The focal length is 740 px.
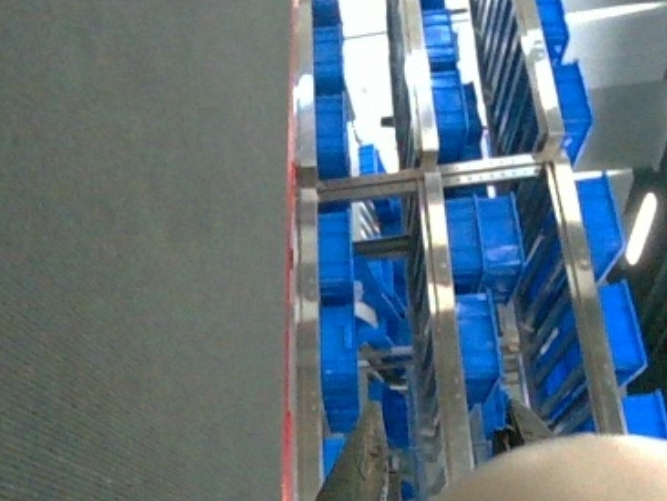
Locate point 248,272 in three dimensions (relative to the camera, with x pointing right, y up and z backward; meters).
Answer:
(-0.065, -0.017, -0.568)

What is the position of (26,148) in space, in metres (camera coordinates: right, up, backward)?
(-0.113, 0.038, -0.274)

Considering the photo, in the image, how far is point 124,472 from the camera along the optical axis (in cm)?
32.5

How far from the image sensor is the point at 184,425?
40.1 centimetres

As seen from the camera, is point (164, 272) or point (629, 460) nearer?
point (629, 460)

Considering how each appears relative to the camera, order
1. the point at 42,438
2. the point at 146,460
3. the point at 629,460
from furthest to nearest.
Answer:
the point at 146,460 → the point at 42,438 → the point at 629,460

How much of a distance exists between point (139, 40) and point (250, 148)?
223 millimetres

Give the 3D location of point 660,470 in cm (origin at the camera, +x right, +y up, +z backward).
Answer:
(3.4, -2.3, -7.5)

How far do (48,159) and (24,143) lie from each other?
1.6 centimetres

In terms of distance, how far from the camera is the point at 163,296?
391mm

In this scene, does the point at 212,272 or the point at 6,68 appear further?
the point at 212,272

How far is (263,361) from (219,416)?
0.405 ft

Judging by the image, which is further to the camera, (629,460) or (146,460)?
(146,460)

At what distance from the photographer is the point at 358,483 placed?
0.09 meters

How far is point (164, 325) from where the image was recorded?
1.278 ft

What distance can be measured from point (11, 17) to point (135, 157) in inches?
4.37

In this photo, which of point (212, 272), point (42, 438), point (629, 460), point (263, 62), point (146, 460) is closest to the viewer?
point (629, 460)

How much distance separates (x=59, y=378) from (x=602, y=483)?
24.5cm

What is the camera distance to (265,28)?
719 mm

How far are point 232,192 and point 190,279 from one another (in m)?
0.13

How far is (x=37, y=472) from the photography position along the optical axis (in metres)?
0.26

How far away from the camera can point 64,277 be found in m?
0.29

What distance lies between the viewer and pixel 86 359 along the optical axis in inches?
11.90
